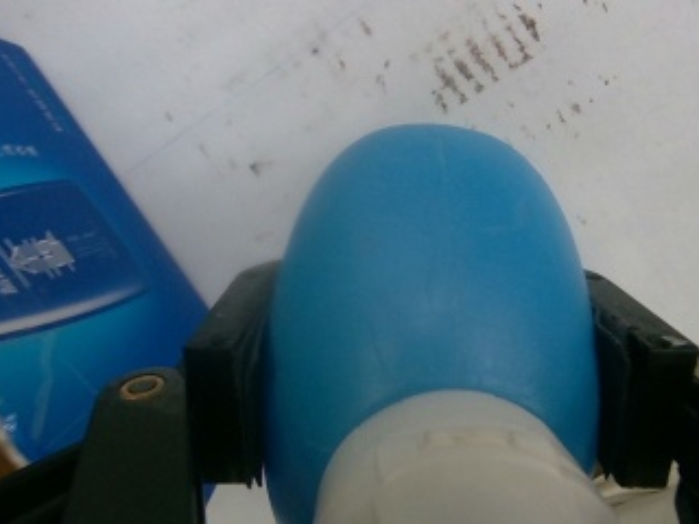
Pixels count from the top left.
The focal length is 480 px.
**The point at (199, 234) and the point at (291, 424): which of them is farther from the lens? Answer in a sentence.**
The point at (199, 234) is further.

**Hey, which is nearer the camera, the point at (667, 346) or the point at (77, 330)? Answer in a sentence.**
The point at (667, 346) is nearer.

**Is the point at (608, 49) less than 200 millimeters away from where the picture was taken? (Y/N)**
N

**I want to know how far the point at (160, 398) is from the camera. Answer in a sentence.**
It's 68 millimeters away.

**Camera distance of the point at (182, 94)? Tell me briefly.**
Around 282 millimeters.

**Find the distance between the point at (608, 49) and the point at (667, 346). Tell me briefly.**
Roughly 265 millimeters in a straight line.

